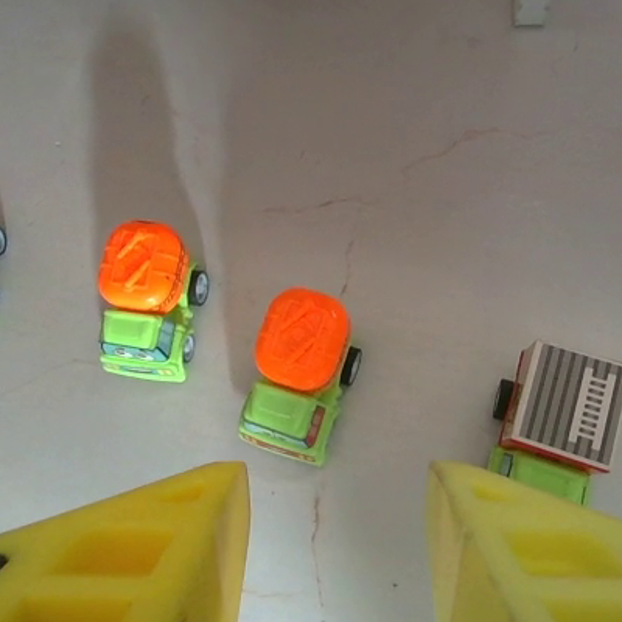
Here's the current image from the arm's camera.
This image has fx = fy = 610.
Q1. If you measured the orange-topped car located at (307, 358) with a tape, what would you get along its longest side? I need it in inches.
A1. 2.0 inches.

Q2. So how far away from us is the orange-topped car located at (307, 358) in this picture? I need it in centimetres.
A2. 17.7 centimetres.

